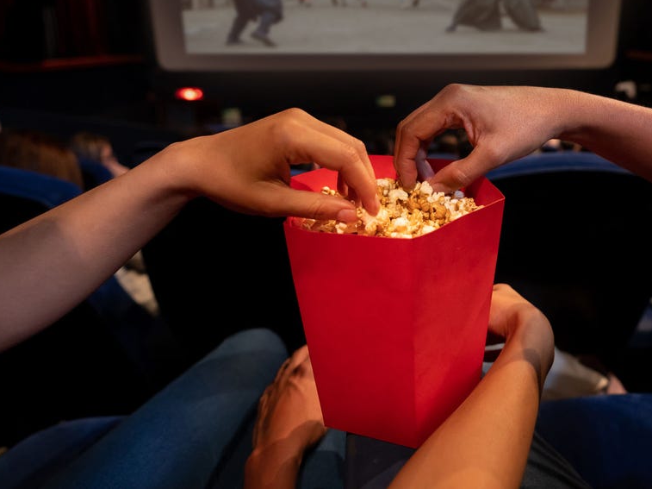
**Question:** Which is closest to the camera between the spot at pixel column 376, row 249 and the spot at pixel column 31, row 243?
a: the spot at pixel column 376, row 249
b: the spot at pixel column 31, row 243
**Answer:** a

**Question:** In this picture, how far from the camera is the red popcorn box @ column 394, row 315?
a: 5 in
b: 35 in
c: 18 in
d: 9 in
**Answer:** c

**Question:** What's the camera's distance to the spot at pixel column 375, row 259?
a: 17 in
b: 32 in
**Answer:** a

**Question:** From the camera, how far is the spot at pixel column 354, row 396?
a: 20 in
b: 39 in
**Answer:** a

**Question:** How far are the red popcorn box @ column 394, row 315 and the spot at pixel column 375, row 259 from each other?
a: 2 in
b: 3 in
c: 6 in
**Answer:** a

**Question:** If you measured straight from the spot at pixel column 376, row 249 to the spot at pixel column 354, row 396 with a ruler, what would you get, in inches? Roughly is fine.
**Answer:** 6 in

